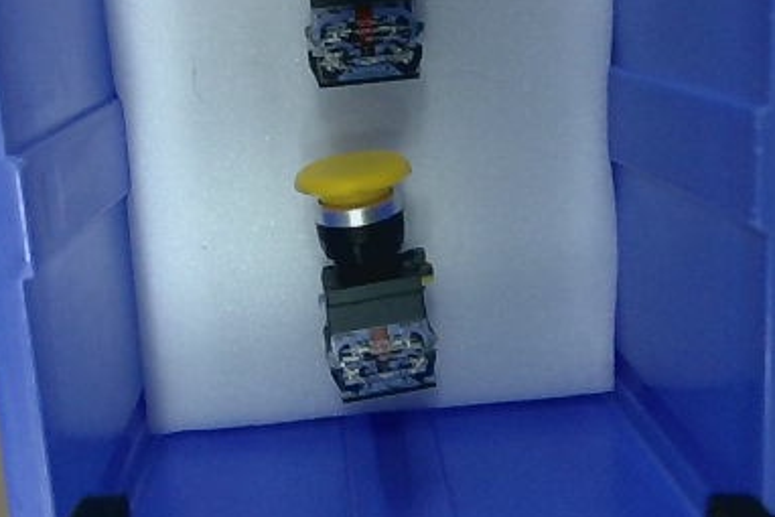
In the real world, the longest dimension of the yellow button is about 3.6 centimetres.
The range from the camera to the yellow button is 29.8 centimetres.
